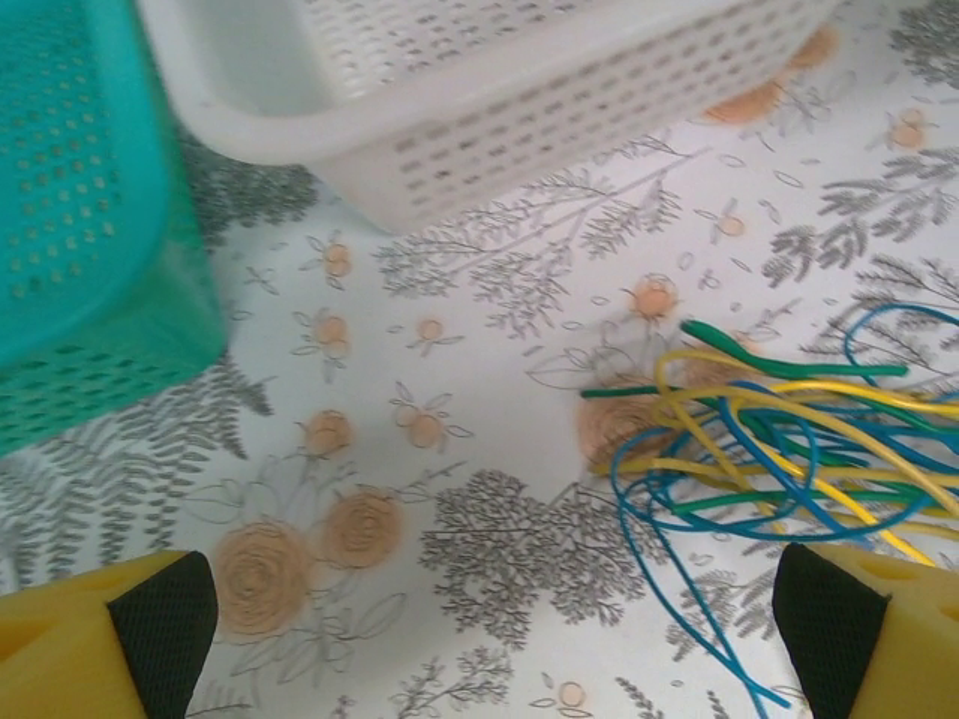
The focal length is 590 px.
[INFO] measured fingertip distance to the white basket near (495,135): 15 centimetres
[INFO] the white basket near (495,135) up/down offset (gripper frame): up 5 centimetres
